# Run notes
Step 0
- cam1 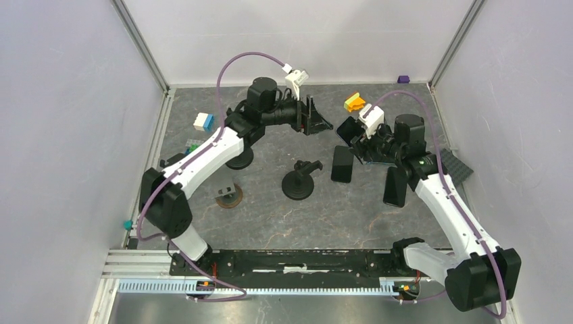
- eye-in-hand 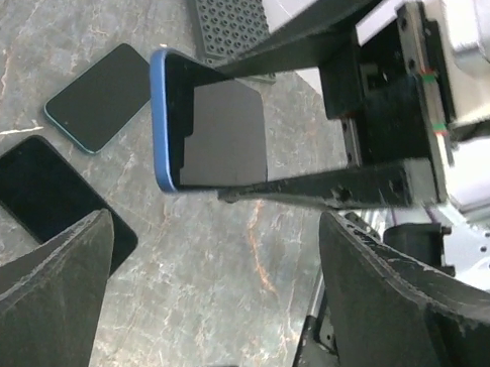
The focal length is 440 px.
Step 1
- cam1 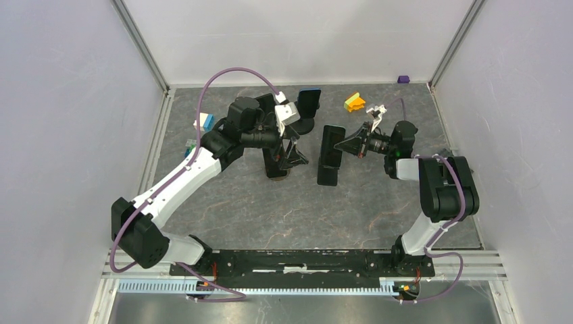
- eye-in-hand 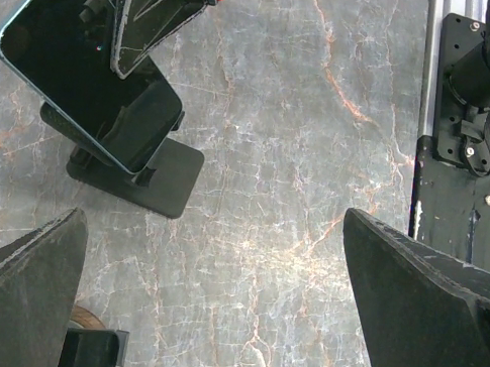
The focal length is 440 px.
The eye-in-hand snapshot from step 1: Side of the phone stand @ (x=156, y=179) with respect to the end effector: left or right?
left
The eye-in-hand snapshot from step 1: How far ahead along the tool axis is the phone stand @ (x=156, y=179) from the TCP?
170 mm
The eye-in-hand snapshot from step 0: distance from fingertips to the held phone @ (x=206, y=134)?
93 mm
